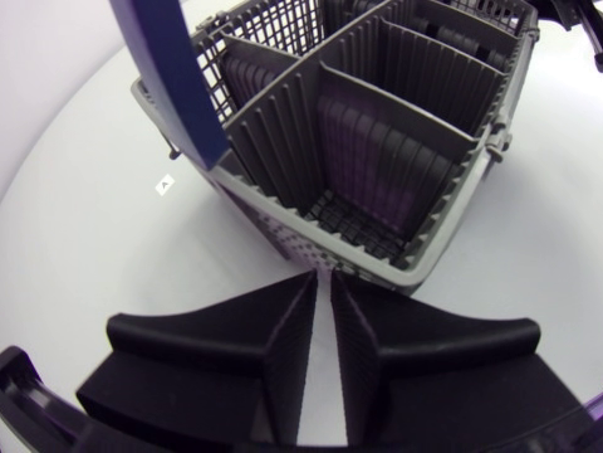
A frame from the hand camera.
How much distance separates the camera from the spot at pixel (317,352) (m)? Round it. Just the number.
0.17
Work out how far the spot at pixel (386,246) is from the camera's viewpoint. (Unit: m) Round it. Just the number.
0.18
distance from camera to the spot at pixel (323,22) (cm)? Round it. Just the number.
18
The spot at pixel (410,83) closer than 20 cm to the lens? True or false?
true
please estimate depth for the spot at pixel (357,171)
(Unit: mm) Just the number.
157
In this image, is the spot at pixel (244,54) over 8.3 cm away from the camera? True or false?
true
